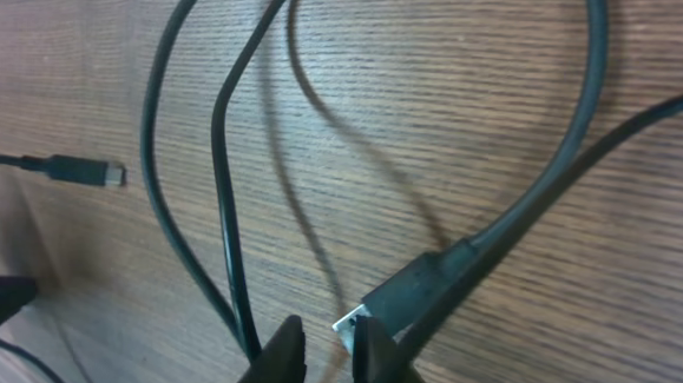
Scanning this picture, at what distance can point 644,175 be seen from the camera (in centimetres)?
9.4

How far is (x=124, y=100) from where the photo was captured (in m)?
0.179

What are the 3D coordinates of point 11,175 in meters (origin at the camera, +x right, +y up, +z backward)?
(-0.210, 0.010, -0.236)

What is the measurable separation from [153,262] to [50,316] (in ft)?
0.372

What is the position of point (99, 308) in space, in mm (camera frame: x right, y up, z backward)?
(-132, -64, -205)

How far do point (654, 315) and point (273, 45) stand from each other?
5.46 inches

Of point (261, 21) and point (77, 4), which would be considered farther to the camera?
point (77, 4)

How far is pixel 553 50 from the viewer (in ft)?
0.326

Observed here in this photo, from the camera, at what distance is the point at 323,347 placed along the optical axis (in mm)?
141

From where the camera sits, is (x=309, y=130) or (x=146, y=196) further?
(x=146, y=196)

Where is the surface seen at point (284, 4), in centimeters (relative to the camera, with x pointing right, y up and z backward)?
(-2.0, 6.6, -13.4)

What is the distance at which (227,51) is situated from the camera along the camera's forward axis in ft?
0.485

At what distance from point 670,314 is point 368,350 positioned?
0.076m

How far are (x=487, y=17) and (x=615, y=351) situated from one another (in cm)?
9.5

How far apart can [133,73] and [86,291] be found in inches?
4.92

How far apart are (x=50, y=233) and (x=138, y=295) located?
0.083 meters

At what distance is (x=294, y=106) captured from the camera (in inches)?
5.37

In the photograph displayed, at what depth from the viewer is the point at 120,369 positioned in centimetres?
20.1

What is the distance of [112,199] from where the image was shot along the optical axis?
7.48 inches

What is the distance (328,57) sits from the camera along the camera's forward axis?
128 mm

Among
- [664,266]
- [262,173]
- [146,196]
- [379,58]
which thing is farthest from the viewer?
[146,196]

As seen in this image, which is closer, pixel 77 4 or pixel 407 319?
pixel 407 319

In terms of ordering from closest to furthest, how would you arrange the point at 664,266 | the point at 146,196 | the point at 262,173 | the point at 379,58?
the point at 664,266 < the point at 379,58 < the point at 262,173 < the point at 146,196
